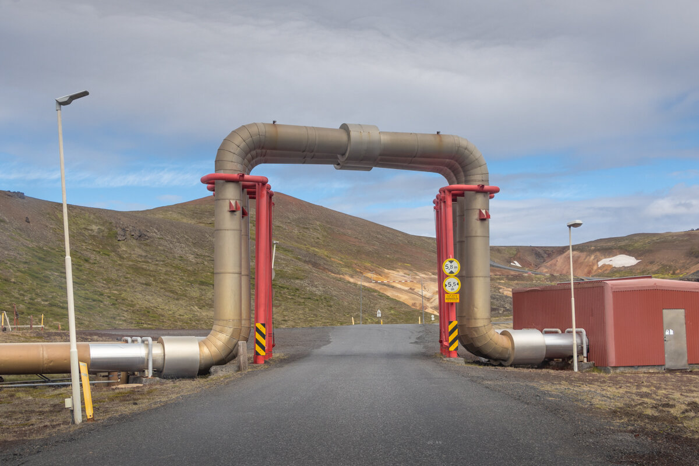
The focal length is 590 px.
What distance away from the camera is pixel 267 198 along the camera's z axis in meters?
23.4

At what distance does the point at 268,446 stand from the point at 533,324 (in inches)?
868

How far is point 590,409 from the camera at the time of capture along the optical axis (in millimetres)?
12438

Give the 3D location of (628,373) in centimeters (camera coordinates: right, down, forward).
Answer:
(1073, 539, 2289)

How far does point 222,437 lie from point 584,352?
1770cm

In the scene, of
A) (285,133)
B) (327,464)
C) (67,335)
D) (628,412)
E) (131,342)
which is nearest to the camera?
(327,464)

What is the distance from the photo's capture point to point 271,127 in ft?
74.0

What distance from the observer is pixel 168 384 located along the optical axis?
1789 cm

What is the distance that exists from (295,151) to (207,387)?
33.5 ft

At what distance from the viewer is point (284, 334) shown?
163 feet

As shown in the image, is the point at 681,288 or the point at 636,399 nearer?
the point at 636,399

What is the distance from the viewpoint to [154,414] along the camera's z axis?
12086mm

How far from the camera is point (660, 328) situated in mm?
23938

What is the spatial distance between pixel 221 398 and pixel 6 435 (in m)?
4.51

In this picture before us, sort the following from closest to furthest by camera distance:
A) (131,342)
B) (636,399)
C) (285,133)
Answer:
(636,399), (131,342), (285,133)

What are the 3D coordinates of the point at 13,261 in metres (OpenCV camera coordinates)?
(-40.04, 3.43, 70.75)

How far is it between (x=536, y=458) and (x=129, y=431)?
6817 mm

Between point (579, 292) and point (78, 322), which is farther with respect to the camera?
point (78, 322)

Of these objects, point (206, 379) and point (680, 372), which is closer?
point (206, 379)

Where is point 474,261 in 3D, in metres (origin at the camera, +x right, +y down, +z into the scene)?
(4.92, 1.13, 23.39)

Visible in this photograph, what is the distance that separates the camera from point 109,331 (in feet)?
165

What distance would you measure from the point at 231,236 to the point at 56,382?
24.3 feet

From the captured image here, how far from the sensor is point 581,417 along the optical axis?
11406mm
